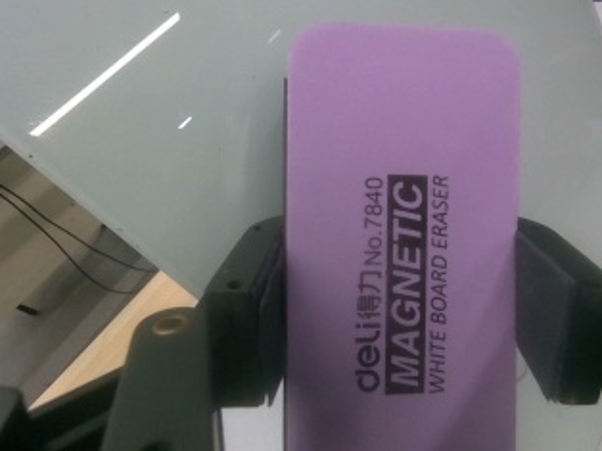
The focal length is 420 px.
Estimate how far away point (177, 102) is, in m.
0.10
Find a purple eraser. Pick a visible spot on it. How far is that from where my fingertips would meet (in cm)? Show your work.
Where the fingertips would meet: at (390, 248), depth ≈ 11.4 cm
Purple eraser: at (403, 91), depth ≈ 7.9 cm
Forward = object depth − fingertip depth = 7.9 − 11.4 = -3.5 cm
Right of the fingertips ≈ 0.0 cm
Down from the fingertips ≈ -3.2 cm
Total distance = √(forward² + right² + down²) = √((-3.5)² + 0.0² + (-3.2)²) = 4.7 cm
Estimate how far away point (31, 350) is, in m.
1.41
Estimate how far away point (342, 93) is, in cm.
7.8
